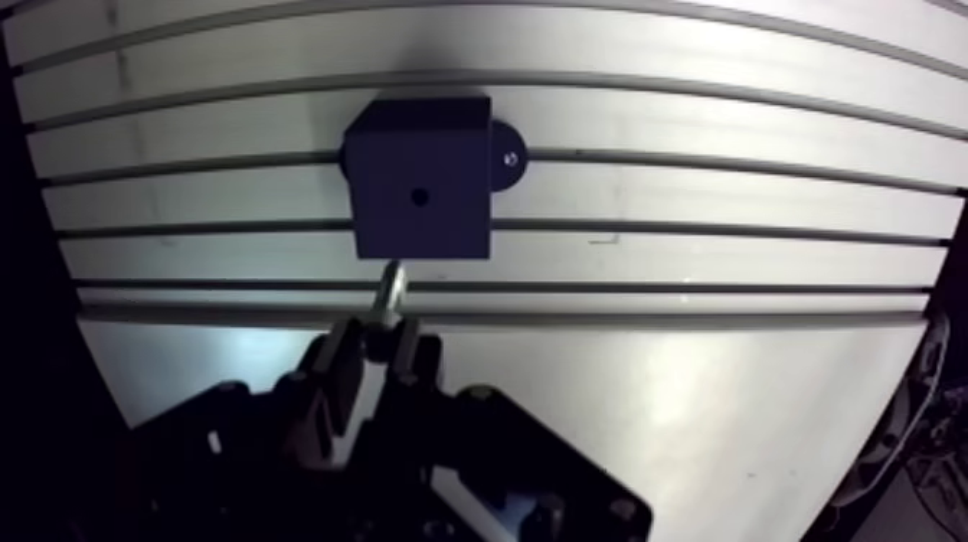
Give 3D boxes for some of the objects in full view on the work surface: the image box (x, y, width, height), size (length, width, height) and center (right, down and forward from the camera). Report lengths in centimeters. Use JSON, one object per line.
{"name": "dark purple box", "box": [343, 97, 148, 162], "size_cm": [7.6, 7.4, 7.1], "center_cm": [-3.3, -5.9, 31.4]}

